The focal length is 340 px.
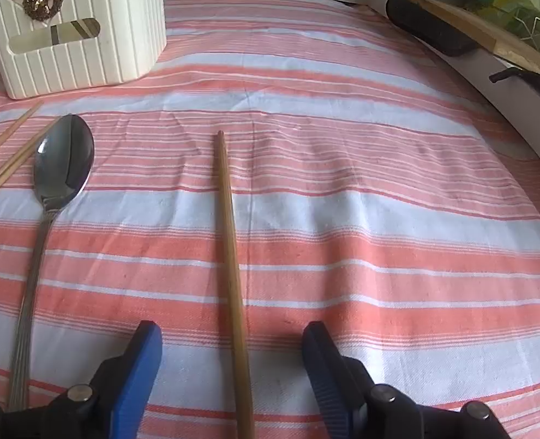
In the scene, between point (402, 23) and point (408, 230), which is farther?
point (402, 23)

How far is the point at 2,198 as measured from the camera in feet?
0.511

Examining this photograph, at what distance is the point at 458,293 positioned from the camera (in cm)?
14.0

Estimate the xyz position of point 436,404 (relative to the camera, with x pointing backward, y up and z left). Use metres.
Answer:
(-0.104, -0.070, -0.067)

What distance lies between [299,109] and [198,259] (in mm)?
142

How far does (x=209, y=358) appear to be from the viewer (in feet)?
0.371

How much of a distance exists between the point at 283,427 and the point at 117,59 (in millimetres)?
281

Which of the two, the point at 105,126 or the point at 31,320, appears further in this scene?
the point at 105,126

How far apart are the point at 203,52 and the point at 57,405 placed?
1.055 ft

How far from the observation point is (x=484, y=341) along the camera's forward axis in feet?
0.404

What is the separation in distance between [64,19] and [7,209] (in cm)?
16.7

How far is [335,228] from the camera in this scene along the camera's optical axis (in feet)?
0.512

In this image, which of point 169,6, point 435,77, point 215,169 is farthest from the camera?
point 169,6

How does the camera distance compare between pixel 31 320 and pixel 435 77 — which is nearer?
pixel 31 320

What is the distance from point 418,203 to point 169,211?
0.444 ft

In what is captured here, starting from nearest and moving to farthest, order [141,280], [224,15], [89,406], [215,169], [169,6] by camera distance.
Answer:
[89,406] < [141,280] < [215,169] < [224,15] < [169,6]

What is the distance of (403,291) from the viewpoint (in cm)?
13.8

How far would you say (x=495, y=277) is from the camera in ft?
0.484

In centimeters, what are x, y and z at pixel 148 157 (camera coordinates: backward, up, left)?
(-18.7, 3.7, 7.1)

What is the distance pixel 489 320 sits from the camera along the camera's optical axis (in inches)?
5.14

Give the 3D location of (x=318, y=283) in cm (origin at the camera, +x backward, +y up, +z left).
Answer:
(-13.7, -2.6, -2.1)

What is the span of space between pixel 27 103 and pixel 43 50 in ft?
0.171

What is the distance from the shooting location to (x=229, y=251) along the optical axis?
146 millimetres
